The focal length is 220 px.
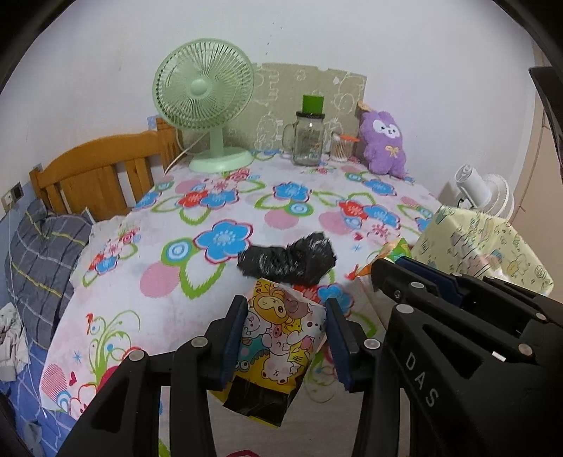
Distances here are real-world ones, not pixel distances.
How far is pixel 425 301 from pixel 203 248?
0.265 meters

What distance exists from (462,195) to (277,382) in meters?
0.907

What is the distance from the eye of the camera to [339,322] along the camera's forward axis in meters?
0.092

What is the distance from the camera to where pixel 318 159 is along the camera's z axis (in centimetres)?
52.3

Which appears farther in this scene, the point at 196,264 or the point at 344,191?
the point at 344,191

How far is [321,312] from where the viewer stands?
0.382ft

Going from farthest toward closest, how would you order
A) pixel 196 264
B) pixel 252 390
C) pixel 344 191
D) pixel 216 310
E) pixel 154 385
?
pixel 344 191, pixel 196 264, pixel 216 310, pixel 252 390, pixel 154 385

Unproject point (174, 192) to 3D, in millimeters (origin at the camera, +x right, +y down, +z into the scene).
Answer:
(-230, -111, 403)

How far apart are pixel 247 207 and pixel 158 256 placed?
6.64 inches

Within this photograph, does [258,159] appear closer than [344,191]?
No

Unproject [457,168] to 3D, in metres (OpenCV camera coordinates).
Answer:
(0.740, -0.331, 0.659)

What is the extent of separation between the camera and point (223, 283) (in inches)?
9.32

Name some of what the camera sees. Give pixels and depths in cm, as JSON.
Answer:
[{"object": "flowered tablecloth", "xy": [218, 281], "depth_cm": 23.8}, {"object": "cartoon tissue pack", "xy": [278, 338], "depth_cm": 10.5}]

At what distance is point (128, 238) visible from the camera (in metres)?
0.285

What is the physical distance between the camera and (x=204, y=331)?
0.190m

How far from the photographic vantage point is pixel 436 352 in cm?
4.4

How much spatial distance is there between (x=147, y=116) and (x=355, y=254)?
0.724 meters

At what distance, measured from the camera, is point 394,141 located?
0.505m
